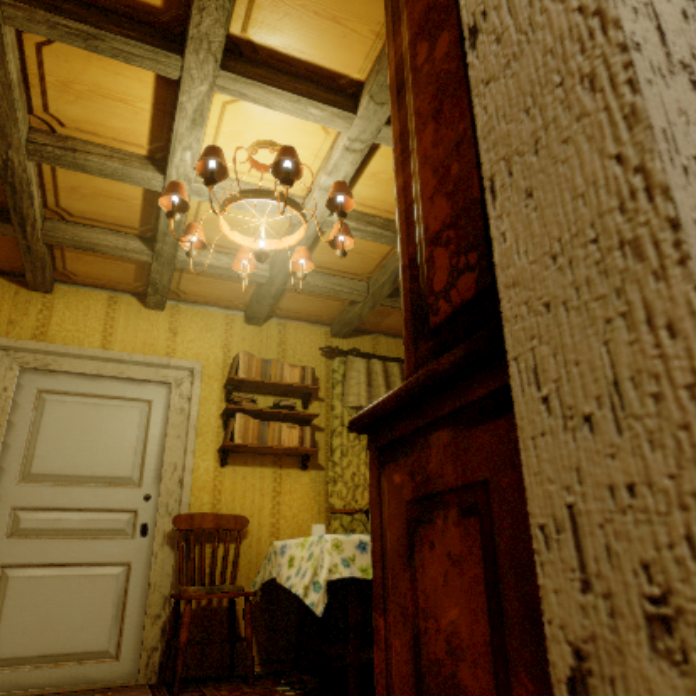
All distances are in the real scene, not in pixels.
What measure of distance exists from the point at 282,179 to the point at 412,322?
1.72 metres

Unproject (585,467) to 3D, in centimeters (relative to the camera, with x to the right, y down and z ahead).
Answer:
(21, 11, 47)

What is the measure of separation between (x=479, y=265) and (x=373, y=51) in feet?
7.01

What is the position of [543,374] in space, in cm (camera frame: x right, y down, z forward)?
(20, 3, 54)

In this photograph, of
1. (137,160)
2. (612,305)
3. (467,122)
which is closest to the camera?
(612,305)

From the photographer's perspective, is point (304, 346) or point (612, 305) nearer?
point (612, 305)

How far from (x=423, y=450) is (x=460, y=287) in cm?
28

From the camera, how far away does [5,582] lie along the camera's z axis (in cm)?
366

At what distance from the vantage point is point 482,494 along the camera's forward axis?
2.40ft

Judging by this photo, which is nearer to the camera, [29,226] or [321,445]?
[29,226]

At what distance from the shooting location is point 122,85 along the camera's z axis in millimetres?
2737

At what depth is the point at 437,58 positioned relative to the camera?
1.08m

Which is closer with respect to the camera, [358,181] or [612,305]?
[612,305]

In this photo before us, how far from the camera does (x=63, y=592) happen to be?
12.3ft

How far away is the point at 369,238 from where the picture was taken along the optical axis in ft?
12.3

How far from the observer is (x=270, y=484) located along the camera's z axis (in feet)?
14.8

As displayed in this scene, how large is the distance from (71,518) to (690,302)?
4370mm

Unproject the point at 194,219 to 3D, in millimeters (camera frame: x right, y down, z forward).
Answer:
(-1040, -872, 3743)

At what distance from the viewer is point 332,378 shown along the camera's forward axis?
4943 mm

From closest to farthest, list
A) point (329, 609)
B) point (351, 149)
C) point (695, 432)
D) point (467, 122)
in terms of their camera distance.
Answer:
point (695, 432), point (467, 122), point (351, 149), point (329, 609)

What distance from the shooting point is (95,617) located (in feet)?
12.4

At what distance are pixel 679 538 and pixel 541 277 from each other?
0.92 feet

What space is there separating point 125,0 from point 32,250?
210 cm
